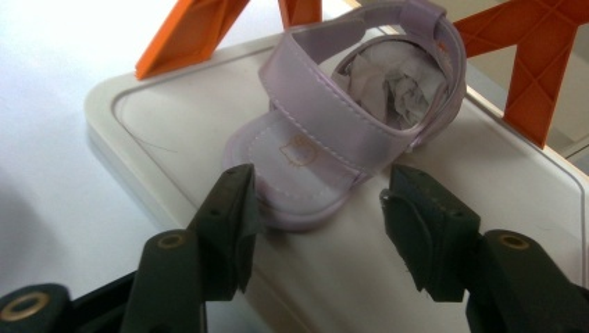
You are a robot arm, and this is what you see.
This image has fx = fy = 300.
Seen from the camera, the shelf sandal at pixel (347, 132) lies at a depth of 0.089 meters.
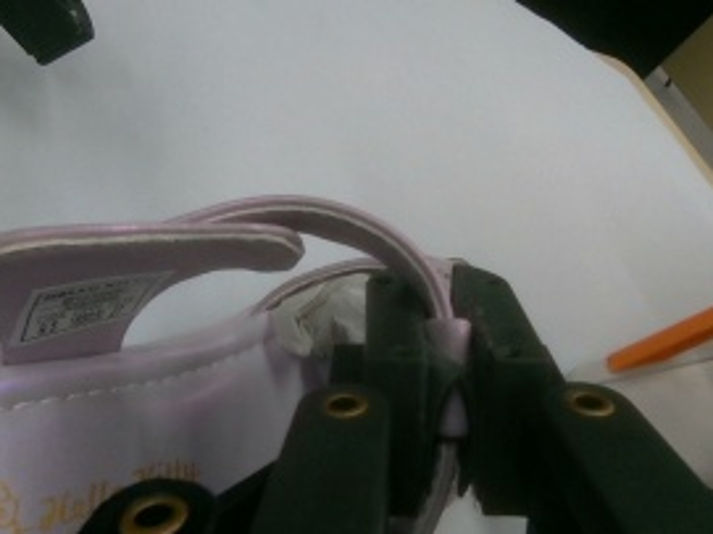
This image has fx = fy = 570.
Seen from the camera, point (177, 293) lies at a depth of 0.180 meters.
